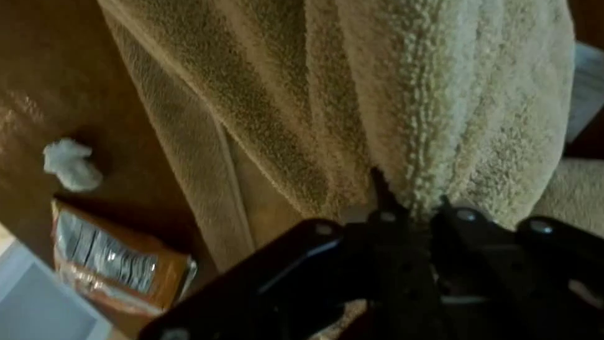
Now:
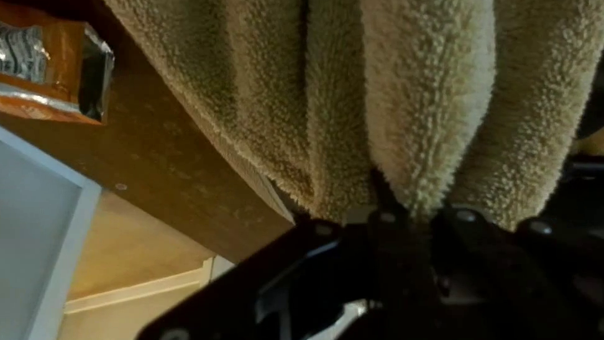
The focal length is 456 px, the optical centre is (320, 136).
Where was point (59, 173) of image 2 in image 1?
[81, 303]
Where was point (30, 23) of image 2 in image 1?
[150, 250]
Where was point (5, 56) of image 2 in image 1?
[124, 270]
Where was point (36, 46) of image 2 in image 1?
[150, 267]
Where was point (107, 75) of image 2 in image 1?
[187, 284]
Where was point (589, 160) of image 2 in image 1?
out of view
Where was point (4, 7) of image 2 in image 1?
[133, 234]
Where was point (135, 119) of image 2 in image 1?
hidden
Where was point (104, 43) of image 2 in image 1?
[192, 262]
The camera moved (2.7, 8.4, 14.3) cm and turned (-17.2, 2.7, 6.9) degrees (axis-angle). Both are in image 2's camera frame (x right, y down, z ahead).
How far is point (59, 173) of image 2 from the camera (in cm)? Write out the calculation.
In image 1: (81, 303)
Lens distortion: small
Corrected for the turn = (81, 303) rotated by (17.2, -2.7, -6.9) degrees = (84, 189)
Disparity in x = 84 - 59 = 25 px
Pixels from centre = 84 - 320 = -236 px
Depth = (focal length * move right - pixels from centre * move ahead) / disparity = (456 * 2.7 - (-236) * 14.3) / 25 = (1231.2 - (-3374.8)) / 25 = 4606 / 25 = 184.2 cm
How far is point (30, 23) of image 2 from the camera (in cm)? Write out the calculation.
In image 1: (150, 250)
Lens distortion: small
Corrected for the turn = (150, 250) rotated by (17.2, -2.7, -6.9) degrees = (138, 132)
Disparity in y = 132 - 23 = 109 px
Pixels from centre = 132 - 136 = -4 px
Depth = (focal length * move down - pixels from centre * move ahead) / disparity = (456 * 8.4 - (-4) * 14.3) / 109 = (3830.4 - (-57.2)) / 109 = 3887.6 / 109 = 35.7 cm
